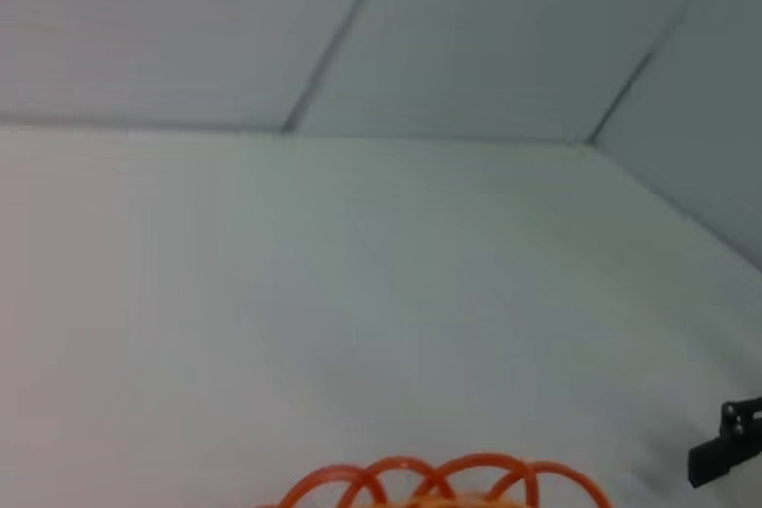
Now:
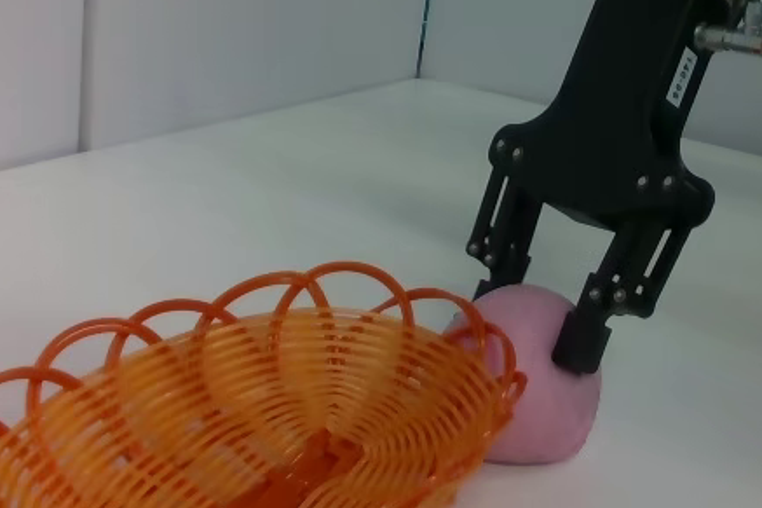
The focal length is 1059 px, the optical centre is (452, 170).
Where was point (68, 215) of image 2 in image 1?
[270, 220]
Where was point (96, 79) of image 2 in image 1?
[331, 74]
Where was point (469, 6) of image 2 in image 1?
[671, 102]
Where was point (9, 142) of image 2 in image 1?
[234, 110]
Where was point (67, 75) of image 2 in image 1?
[309, 65]
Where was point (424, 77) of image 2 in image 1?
[594, 147]
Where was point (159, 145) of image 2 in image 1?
[354, 151]
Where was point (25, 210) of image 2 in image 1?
[232, 197]
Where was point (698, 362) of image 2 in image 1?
out of view
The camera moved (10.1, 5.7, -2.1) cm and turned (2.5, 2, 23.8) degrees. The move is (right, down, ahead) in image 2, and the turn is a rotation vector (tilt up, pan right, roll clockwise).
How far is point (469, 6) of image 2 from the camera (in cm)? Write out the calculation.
Same point in image 1: (671, 102)
Lens distortion: small
With the camera's turn undone = (671, 102) rotated by (-2.5, -2, -23.8) degrees = (597, 73)
Shift in x = 597 - 469 = 128 px
Pixels from centre = 597 - 452 = 145 px
Depth = (focal length * move right - pixels from centre * move ahead) / shift = (1059 * 10.1 - 145 * (-2.1)) / 128 = (10695.9 - (-304.5)) / 128 = 11000.4 / 128 = 85.9 cm
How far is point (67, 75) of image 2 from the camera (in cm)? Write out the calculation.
Same point in image 1: (309, 65)
Lens distortion: small
With the camera's turn undone = (309, 65) rotated by (-2.5, -2, -23.8) degrees = (252, 184)
Shift in x = 252 - 67 = 185 px
Pixels from centre = 252 - 452 = -200 px
Depth = (focal length * move right - pixels from centre * move ahead) / shift = (1059 * 10.1 - (-200) * (-2.1)) / 185 = (10695.9 - 420) / 185 = 10275.9 / 185 = 55.5 cm
